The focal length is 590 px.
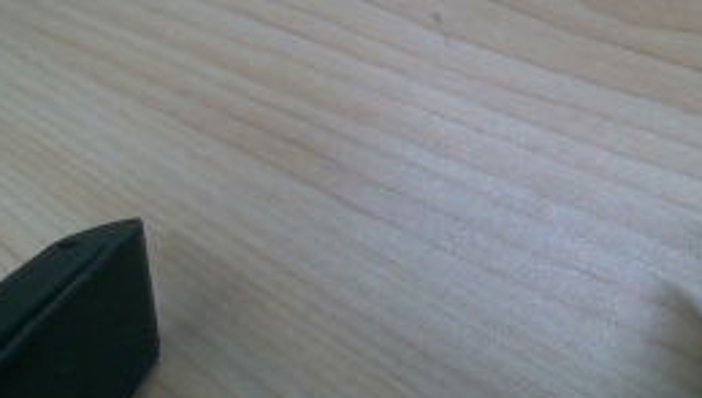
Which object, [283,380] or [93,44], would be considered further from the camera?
[93,44]

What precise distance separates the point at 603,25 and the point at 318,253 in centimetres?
7.9

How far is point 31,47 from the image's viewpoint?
0.419 feet

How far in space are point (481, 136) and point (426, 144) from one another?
0.011 m

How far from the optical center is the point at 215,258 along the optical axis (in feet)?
0.342

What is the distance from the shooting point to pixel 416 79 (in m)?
0.119

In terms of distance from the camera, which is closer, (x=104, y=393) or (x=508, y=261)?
(x=104, y=393)

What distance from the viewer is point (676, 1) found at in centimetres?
12.6

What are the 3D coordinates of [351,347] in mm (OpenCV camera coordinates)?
(0, 24, 96)

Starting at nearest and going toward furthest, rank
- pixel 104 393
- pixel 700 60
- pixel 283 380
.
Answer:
pixel 104 393 < pixel 283 380 < pixel 700 60

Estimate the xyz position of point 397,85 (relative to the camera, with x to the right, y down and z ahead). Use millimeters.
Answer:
(10, -23, 119)

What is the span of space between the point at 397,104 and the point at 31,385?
0.261 feet

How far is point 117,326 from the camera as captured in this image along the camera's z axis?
74 millimetres

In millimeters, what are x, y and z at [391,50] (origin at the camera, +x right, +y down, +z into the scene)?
(9, -31, 123)

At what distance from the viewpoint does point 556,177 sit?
0.108m

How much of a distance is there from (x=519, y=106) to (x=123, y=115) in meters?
0.078

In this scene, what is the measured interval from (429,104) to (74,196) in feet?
0.226

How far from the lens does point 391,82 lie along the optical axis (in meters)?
0.119

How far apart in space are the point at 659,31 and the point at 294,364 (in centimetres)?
10.2

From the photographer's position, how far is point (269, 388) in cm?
9.4

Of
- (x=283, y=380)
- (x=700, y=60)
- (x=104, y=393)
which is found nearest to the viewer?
(x=104, y=393)

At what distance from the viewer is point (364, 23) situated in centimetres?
12.7
